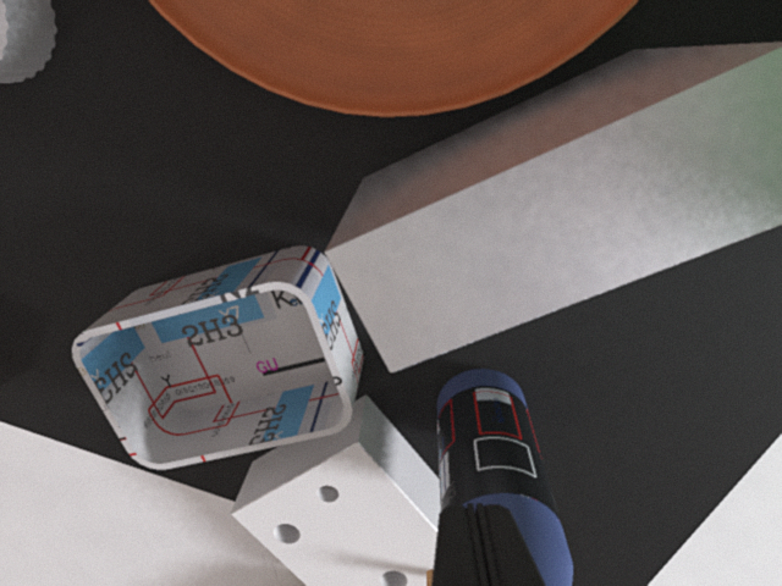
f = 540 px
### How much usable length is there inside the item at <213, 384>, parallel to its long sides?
9.9 cm

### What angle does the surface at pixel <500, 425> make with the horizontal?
90°

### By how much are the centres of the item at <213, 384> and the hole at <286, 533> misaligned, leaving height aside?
9.2 cm

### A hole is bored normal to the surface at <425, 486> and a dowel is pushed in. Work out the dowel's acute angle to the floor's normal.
90°

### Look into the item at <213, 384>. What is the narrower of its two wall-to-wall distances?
6.6 cm

